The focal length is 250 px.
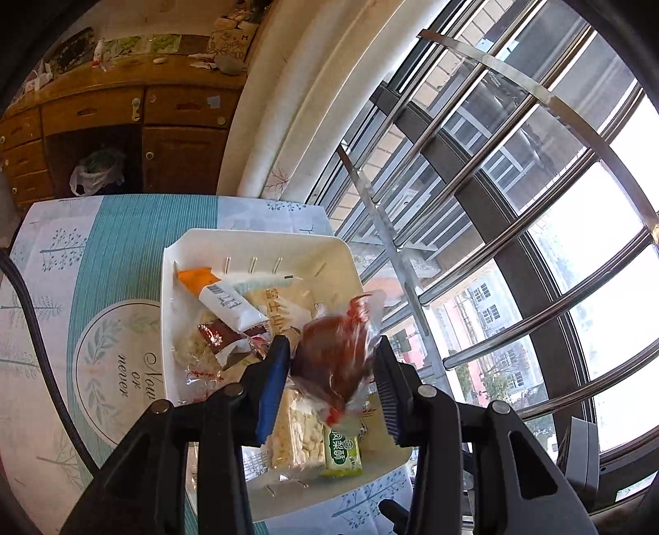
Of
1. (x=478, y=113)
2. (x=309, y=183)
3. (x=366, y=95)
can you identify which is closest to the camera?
(x=366, y=95)

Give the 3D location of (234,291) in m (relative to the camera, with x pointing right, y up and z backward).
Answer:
(-0.117, -0.015, -0.302)

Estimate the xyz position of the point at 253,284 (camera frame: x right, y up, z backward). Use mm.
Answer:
(-110, -7, -365)

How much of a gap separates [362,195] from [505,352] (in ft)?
1.399

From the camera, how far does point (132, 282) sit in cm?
27.9

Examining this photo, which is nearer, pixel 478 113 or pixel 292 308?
pixel 292 308

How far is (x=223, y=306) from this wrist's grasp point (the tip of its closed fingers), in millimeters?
185

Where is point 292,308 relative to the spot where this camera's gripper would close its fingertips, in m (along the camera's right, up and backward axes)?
(-0.048, -0.004, -0.210)

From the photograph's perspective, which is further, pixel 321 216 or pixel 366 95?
pixel 321 216

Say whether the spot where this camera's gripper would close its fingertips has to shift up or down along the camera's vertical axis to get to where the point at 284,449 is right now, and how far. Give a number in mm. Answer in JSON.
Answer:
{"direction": "down", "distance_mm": 119}

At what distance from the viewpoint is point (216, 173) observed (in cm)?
89.1

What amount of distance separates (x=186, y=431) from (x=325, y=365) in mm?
61

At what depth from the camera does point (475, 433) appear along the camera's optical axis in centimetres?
6.3

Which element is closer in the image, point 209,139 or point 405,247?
point 405,247

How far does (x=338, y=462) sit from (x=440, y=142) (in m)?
0.500

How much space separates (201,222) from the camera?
0.380 metres

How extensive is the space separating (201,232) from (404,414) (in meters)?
0.287

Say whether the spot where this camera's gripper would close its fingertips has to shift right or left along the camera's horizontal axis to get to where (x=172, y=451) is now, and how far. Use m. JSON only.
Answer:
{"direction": "left", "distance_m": 0.046}

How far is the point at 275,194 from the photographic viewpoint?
18.27 inches

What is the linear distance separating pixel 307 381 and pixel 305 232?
1.281ft

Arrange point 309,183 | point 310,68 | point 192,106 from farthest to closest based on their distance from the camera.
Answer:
point 192,106 > point 309,183 > point 310,68

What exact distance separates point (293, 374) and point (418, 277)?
38.0cm

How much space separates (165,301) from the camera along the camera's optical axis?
0.223 m

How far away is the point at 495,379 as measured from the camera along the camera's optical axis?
11.38 inches

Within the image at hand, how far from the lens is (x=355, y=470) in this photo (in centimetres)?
22.2

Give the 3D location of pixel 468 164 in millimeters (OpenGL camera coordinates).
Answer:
(212, 173, -314)

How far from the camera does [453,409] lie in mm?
66
